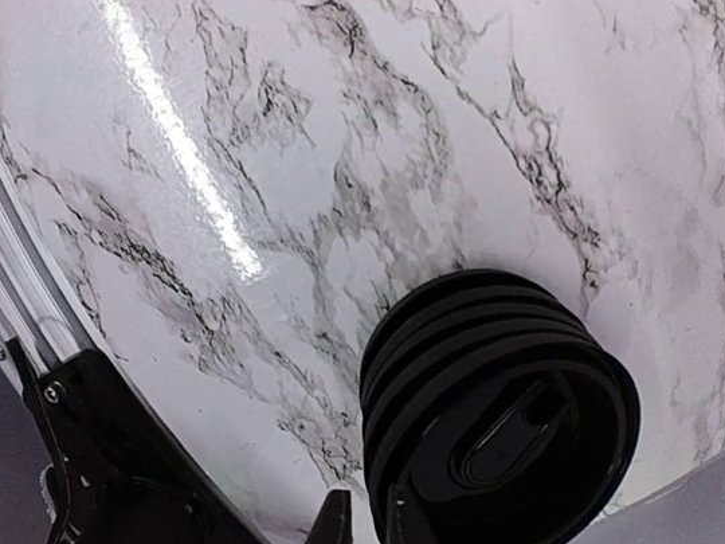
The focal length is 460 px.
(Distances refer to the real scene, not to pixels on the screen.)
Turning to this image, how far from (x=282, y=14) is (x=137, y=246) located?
0.365ft

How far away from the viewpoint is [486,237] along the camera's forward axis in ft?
0.582

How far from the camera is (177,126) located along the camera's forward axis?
16.6cm

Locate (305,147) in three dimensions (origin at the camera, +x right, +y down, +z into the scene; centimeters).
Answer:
(-2.1, -4.7, 16.8)

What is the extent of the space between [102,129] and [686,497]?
412 mm

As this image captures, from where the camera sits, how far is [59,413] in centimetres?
21.4

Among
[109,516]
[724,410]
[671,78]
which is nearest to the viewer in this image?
[671,78]

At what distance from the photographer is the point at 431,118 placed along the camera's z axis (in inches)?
6.45

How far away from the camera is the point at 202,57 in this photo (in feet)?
0.515

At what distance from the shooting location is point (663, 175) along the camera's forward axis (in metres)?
0.167

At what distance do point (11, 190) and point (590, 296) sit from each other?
27.0 cm

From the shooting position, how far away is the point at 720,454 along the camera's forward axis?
21.9 centimetres

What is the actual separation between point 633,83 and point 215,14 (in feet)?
0.548

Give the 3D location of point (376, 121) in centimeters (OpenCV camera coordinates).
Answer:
(0.5, -5.5, 16.5)

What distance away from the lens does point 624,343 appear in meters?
0.192

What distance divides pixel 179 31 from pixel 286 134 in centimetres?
6.1

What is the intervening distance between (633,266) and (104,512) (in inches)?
10.92

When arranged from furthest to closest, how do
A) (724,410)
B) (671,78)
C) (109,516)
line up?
(724,410)
(109,516)
(671,78)

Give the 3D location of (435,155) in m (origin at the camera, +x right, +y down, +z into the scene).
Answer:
(0.027, -0.044, 0.168)

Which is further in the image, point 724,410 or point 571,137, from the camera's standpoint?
point 724,410

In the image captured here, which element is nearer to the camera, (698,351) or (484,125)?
(484,125)

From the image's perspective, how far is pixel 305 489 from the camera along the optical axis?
0.221m
